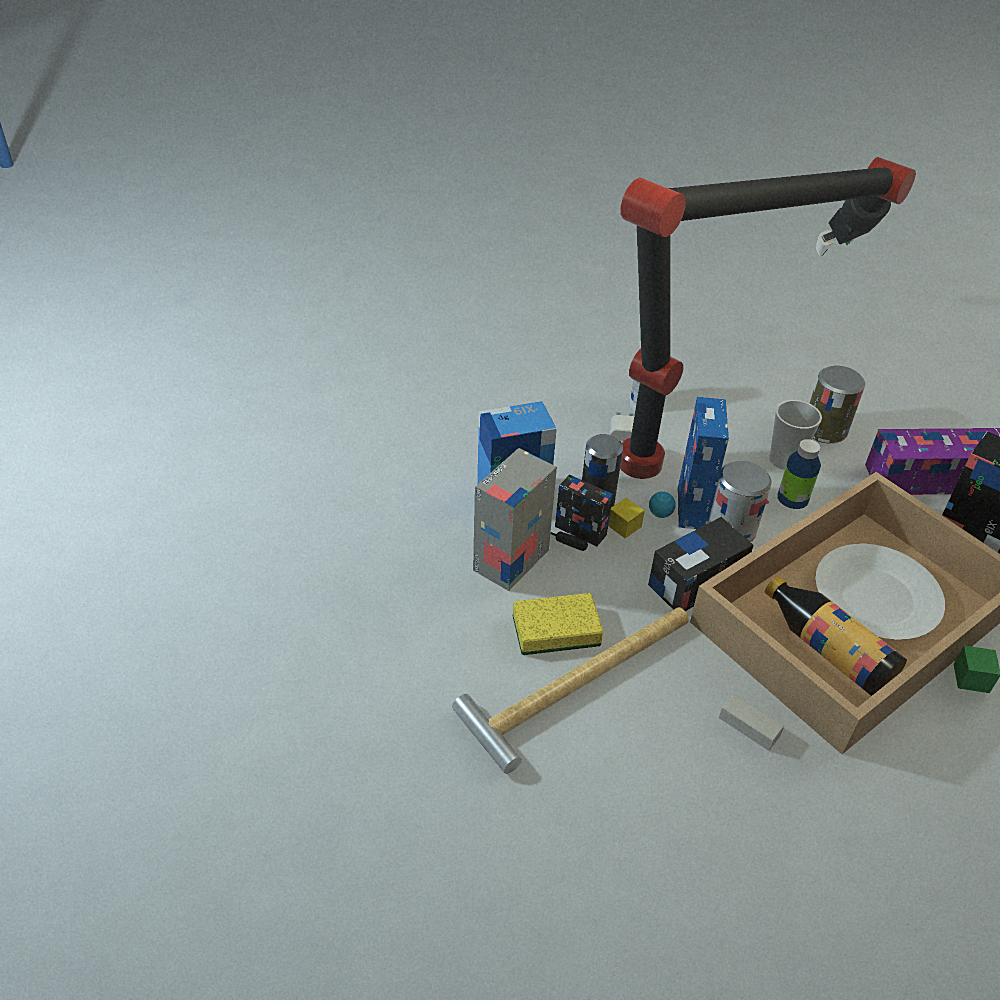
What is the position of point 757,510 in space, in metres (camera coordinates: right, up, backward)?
(0.368, -0.015, -1.452)

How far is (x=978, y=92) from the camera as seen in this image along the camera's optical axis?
2.770 m

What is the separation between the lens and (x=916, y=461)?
5.066ft

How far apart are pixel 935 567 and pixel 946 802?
1.282ft

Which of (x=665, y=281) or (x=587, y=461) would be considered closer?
(x=665, y=281)

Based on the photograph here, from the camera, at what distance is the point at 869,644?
129.1 cm

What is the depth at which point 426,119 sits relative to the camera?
99.51 inches

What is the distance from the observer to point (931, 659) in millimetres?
1267

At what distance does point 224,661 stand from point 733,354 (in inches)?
41.64

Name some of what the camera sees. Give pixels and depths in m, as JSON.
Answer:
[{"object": "ball", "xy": [662, 504], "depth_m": 1.511}, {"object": "hammer", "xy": [556, 691], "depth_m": 1.276}]

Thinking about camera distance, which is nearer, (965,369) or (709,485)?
(709,485)

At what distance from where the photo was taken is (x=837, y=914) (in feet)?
3.628

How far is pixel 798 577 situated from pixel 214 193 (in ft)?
4.968

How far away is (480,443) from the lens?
149.1cm

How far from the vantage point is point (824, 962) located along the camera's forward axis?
1.068 meters

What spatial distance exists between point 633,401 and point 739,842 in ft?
2.584

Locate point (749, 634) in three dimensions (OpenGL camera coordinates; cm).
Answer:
(31.9, -17.2, -129.9)

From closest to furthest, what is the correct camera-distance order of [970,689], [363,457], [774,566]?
1. [970,689]
2. [774,566]
3. [363,457]
